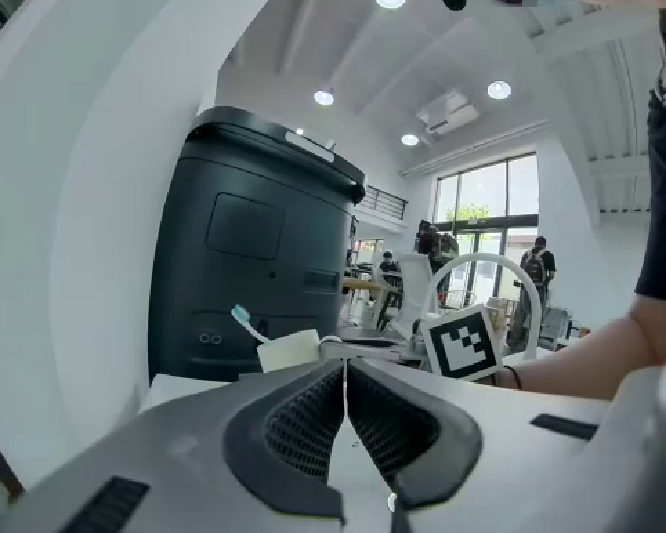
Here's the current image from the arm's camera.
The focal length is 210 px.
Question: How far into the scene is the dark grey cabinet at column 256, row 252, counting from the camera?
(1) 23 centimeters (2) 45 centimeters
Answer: (2) 45 centimeters

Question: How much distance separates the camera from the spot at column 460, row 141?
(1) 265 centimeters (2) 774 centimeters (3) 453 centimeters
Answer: (3) 453 centimeters

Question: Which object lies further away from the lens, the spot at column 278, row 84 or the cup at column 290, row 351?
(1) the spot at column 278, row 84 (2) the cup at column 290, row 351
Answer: (1) the spot at column 278, row 84

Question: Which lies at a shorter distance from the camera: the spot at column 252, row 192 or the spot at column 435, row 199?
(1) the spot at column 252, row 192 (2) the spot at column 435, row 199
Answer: (1) the spot at column 252, row 192

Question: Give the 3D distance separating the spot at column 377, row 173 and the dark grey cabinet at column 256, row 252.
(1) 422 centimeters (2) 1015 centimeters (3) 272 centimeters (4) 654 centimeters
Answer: (4) 654 centimeters

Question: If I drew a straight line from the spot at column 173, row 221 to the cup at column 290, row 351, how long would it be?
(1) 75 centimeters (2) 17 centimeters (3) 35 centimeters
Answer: (3) 35 centimeters

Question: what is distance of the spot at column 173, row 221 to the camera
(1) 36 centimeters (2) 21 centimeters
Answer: (1) 36 centimeters

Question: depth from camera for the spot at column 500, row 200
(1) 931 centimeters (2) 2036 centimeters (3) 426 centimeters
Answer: (3) 426 centimeters

